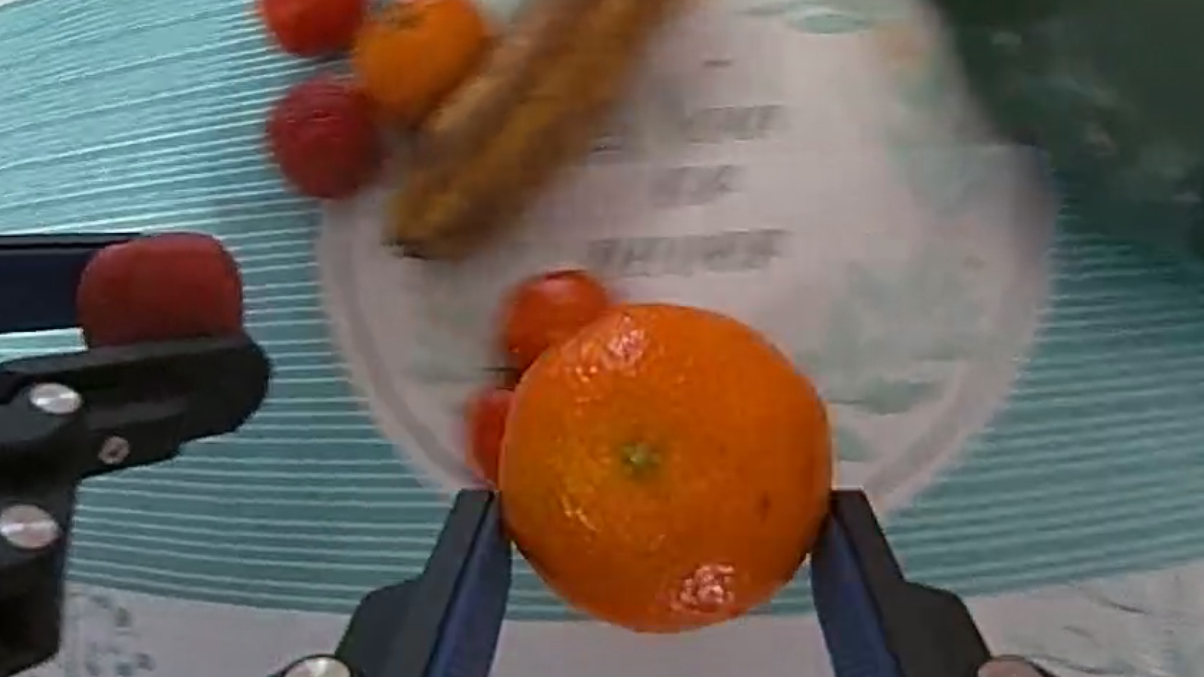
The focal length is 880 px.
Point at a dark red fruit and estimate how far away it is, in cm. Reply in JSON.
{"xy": [163, 291], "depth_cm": 13.2}
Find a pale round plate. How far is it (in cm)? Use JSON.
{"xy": [946, 216], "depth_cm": 22.7}
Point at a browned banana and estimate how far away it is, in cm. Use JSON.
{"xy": [550, 58], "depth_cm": 21.5}
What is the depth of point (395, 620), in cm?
8.9
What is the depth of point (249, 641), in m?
0.207
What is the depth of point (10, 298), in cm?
12.8
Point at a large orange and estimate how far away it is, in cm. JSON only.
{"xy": [665, 467], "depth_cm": 10.4}
